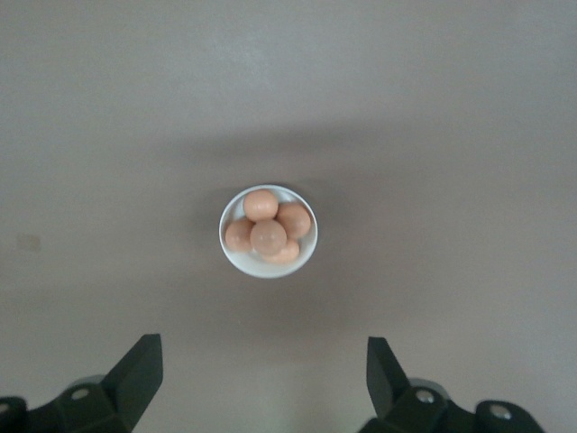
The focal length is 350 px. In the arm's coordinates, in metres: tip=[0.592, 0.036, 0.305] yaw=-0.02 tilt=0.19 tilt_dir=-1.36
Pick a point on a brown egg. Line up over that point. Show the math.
Brown egg: pixel (261, 203)
Going straight down, the gripper lands at: (269, 204)
Gap right in the image ≈ -0.009 m
Gap up in the image ≈ 0.002 m
Image right, in the arm's axes = (cos(yaw), sin(yaw)) = (cos(-0.02), sin(-0.02)) = (1.000, -0.020)
Image up, in the arm's axes = (-sin(yaw), cos(yaw)) = (0.020, 1.000)
Move = gap right * image right + gap up * image up = -0.009 * (1.000, -0.020) + 0.002 * (0.020, 1.000) = (-0.009, 0.002) m
Target = tip + move = (0.592, 0.036) + (-0.009, 0.002) = (0.583, 0.038) m
Distance to move = sqrt((-0.009)^2 + 0.002^2) = 0.009 m
Lined up before moving (within 0.02 m)? 0.009 < 0.02, so yes
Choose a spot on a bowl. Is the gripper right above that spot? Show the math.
Bowl: pixel (249, 262)
Going straight down, the gripper lands at: (269, 204)
Gap right in the image ≈ -0.028 m
Gap up in the image ≈ -0.079 m
Image right, in the arm's axes = (cos(yaw), sin(yaw)) = (cos(-0.02), sin(-0.02)) = (1.000, -0.020)
Image up, in the arm's axes = (-sin(yaw), cos(yaw)) = (0.020, 1.000)
Move = gap right * image right + gap up * image up = -0.028 * (1.000, -0.020) + (-0.079) * (0.020, 1.000) = (-0.030, -0.078) m
Target = tip + move = (0.592, 0.036) + (-0.030, -0.078) = (0.562, -0.042) m
Distance to move = sqrt((-0.030)^2 + (-0.078)^2) = 0.084 m
Lined up (within 0.02 m)? 0.084 >= 0.02, so no
